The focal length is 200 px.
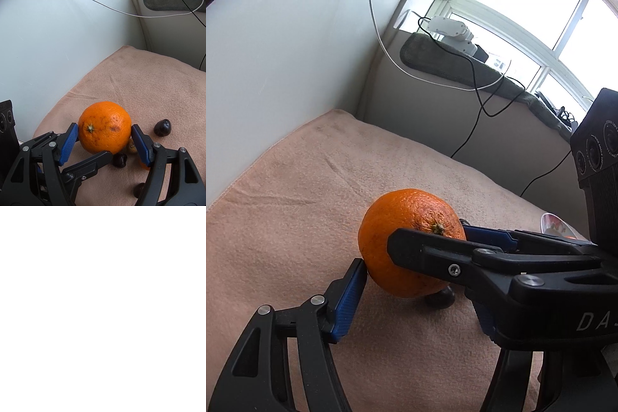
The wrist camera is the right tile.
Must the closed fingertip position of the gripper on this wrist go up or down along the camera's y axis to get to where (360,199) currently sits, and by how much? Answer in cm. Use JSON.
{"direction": "up", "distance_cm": 4.4}

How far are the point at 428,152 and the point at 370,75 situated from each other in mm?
256

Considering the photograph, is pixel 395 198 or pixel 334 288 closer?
pixel 334 288

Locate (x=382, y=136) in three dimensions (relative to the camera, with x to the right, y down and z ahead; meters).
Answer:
(-0.047, -0.111, 0.294)

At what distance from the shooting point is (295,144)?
0.660ft

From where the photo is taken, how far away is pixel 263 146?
162 millimetres

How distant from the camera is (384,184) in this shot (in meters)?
0.22

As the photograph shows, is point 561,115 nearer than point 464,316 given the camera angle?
No

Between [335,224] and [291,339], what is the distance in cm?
10.5

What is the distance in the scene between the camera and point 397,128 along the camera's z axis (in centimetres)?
45.2

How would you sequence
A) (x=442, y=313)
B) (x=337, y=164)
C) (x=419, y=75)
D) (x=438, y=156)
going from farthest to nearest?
(x=419, y=75), (x=438, y=156), (x=337, y=164), (x=442, y=313)

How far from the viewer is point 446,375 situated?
103 mm

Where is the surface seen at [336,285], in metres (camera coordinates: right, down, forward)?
(-0.038, 0.039, 0.086)

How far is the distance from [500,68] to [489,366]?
1.35 metres

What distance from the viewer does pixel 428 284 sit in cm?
10.0

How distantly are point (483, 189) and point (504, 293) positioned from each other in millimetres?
276

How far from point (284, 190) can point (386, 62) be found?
36.7 cm

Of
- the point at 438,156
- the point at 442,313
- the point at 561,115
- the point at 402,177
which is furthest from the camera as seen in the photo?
the point at 561,115

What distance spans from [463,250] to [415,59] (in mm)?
421

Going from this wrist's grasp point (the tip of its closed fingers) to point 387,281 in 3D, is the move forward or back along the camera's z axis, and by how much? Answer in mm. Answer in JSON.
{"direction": "back", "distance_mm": 28}

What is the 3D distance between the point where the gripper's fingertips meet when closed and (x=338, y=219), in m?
0.08

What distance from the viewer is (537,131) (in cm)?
39.1

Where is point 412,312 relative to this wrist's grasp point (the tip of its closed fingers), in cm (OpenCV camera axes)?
(-0.2, 4.3, 0.4)

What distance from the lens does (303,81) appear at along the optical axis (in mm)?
171

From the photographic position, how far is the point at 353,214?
0.18 meters

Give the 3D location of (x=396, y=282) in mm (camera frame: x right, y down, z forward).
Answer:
(-8, 41, 100)
